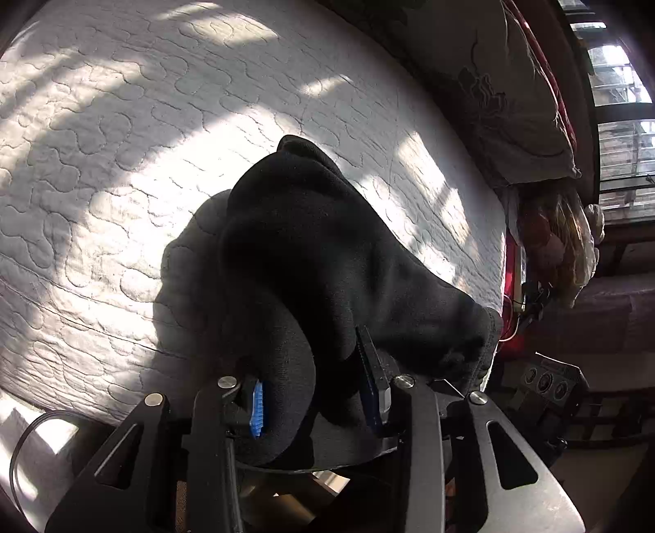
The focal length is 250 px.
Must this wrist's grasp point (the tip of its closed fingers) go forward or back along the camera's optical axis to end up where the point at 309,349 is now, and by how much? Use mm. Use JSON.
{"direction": "back", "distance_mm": 23}

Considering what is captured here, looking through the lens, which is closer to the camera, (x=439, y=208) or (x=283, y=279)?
(x=283, y=279)

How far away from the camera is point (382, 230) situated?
0.13 meters

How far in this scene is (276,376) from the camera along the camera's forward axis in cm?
9.8

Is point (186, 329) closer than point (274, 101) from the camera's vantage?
Yes

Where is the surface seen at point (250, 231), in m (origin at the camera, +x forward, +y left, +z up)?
(0.108, 0.029, 0.016)

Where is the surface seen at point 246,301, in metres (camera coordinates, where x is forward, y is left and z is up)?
(0.108, 0.030, -0.015)

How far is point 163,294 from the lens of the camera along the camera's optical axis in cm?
10.9

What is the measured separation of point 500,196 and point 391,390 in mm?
864

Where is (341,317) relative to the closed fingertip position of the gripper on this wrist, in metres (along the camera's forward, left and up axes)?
(-0.020, -0.012, 0.013)

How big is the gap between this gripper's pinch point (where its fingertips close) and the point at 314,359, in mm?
19

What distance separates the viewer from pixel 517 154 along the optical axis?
1.155 ft

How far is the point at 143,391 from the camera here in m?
0.11

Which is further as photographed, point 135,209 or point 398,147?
point 398,147

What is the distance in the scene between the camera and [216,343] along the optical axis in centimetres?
12.6

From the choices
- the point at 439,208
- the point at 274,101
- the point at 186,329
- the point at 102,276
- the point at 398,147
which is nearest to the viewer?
the point at 102,276

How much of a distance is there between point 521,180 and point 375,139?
1.580ft

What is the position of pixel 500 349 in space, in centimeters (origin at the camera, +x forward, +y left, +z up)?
(64.8, -62.6, -27.6)

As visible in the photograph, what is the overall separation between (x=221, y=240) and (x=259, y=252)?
0.02m

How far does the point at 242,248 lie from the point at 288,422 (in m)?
0.08

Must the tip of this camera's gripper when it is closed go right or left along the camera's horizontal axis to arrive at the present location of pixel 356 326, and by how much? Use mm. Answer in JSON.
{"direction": "right", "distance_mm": 21}

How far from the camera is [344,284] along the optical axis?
0.12 m

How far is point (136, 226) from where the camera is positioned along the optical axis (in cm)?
9.9

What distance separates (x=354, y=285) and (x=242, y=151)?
0.10m

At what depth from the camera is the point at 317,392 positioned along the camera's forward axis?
0.11 metres

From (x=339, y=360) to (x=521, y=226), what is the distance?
100.1cm

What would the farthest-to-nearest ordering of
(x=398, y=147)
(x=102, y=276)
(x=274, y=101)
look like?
(x=398, y=147), (x=274, y=101), (x=102, y=276)
